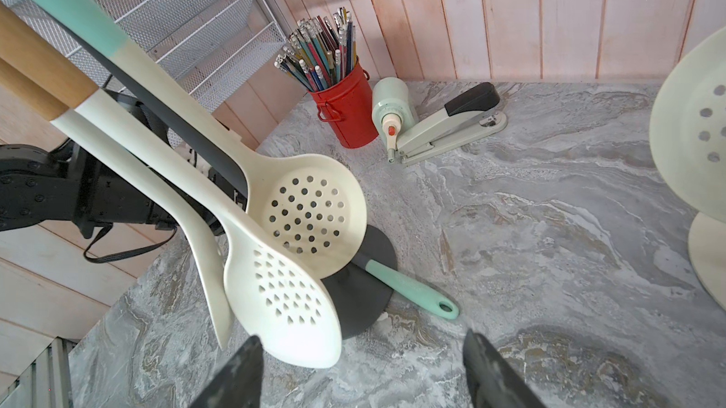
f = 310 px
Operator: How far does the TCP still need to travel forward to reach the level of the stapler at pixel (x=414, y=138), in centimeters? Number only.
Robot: 34.4
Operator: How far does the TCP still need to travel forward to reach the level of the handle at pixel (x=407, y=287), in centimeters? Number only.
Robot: 17.9
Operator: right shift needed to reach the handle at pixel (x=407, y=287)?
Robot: Yes
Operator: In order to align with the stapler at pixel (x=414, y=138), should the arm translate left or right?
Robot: right
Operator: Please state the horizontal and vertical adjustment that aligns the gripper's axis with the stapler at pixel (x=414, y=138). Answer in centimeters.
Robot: right by 6.2, then down by 5.8
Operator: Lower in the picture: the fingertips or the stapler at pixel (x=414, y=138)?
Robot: The fingertips
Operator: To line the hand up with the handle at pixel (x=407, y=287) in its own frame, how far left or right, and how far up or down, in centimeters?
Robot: right by 4.0, then down by 15.3
